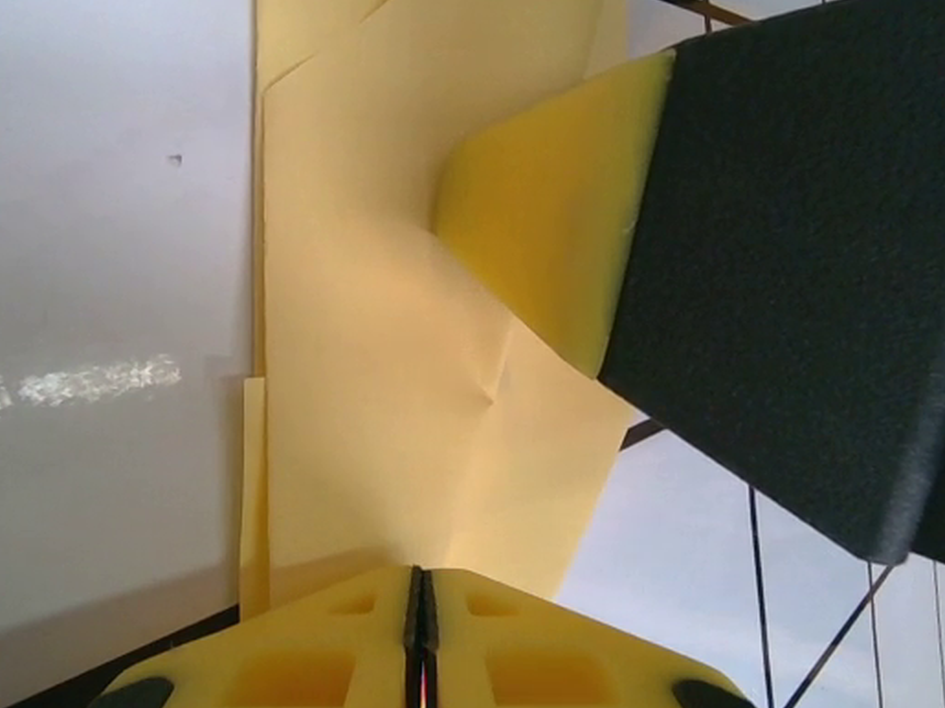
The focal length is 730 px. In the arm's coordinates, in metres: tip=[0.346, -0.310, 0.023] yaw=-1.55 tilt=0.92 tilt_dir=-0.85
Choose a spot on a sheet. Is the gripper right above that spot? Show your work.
Sheet: pixel (380, 387)
Where the gripper would land: (356, 581)
Offset right in the image ≈ 0.004 m
Offset up in the image ≈ 0.028 m
Image right, in the arm's axes = (cos(yaw), sin(yaw)) = (cos(-1.55), sin(-1.55)) = (0.021, -1.000)
Image up, in the arm's axes = (-sin(yaw), cos(yaw)) = (1.000, 0.021)
Move = offset right · image right + offset up · image up = 0.004 · (0.021, -1.000) + 0.028 · (1.000, 0.021) = (0.028, -0.003) m
New position = tip + move = (0.346, -0.310) + (0.028, -0.003) = (0.374, -0.313) m
Length of the move = √(0.028² + (-0.003)²) = 0.028 m
Lined up (within 0.02 m)? 0.028 ≥ 0.02, so no
